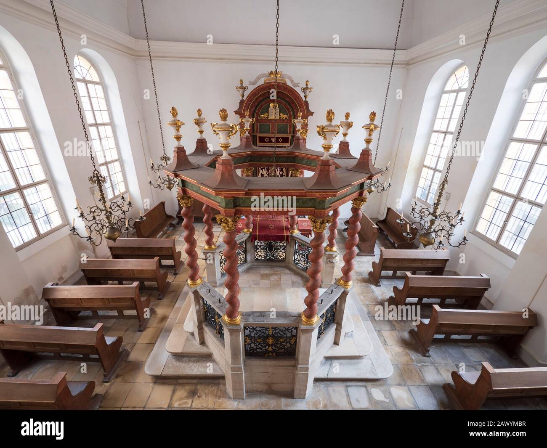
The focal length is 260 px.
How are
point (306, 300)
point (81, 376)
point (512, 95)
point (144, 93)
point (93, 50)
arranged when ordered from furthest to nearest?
point (144, 93)
point (93, 50)
point (512, 95)
point (81, 376)
point (306, 300)

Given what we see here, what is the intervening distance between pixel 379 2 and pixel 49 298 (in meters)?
13.1

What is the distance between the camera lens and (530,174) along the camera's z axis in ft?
19.4

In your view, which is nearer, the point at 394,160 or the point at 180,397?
the point at 180,397

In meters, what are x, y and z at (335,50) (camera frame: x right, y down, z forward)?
(2.22, -6.27, 9.32)

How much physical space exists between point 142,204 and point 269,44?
25.1ft

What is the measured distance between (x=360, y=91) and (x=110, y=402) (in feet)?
38.2

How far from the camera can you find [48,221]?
6.58m

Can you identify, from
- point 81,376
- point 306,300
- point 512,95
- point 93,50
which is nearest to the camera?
point 306,300

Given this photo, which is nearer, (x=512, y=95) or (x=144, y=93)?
(x=512, y=95)

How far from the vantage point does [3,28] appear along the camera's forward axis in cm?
499

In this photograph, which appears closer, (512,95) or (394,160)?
(512,95)

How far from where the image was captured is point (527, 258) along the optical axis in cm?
516

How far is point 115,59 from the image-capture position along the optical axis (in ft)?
27.2

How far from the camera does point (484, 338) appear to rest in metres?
5.67

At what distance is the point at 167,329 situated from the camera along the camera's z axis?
18.8 ft

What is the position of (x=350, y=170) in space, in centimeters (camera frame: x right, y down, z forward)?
(122, -84, 407)

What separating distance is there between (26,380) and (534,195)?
9.92 m

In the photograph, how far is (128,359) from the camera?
5.12m

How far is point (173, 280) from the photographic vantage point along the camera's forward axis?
743 centimetres

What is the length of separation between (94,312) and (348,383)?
569 centimetres

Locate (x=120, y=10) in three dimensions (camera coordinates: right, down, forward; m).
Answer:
(-4.97, -6.93, 8.38)

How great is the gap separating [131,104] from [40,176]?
431cm
